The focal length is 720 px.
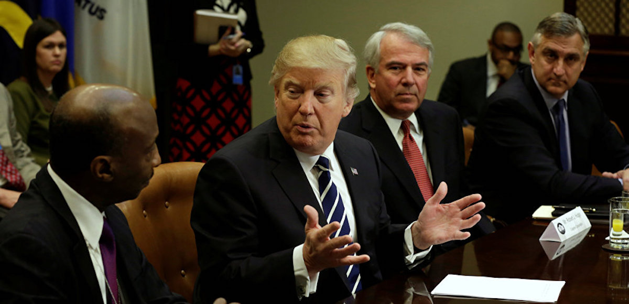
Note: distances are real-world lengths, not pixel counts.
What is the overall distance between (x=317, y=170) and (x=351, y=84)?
0.31 metres

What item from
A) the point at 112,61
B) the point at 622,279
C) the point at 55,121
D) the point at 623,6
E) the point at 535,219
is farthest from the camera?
the point at 623,6

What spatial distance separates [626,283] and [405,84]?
1343 mm

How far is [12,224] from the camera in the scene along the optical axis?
1428 millimetres

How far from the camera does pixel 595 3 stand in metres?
5.71

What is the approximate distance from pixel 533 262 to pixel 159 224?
3.98ft

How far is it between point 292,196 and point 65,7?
2.71 metres

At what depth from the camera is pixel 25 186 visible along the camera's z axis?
361 centimetres

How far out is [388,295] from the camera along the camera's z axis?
1.83 meters

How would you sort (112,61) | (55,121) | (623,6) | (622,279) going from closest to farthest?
(55,121) < (622,279) < (112,61) < (623,6)

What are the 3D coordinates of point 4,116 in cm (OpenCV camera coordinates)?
(-157, -18, 364)

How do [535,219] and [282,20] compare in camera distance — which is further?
[282,20]

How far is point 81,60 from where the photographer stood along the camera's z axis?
434cm

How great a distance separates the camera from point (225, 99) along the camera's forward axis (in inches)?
191

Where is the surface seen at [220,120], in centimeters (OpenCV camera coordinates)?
(-63, -21, 486)

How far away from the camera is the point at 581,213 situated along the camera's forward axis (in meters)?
2.63

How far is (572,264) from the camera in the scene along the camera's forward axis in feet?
6.97

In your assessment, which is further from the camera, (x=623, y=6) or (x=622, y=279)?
(x=623, y=6)

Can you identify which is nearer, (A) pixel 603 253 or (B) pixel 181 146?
(A) pixel 603 253

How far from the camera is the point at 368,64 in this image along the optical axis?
3.16 metres

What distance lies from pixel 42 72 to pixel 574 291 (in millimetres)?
3176

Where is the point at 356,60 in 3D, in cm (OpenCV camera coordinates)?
(14, -30, 233)

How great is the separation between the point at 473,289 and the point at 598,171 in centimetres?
219
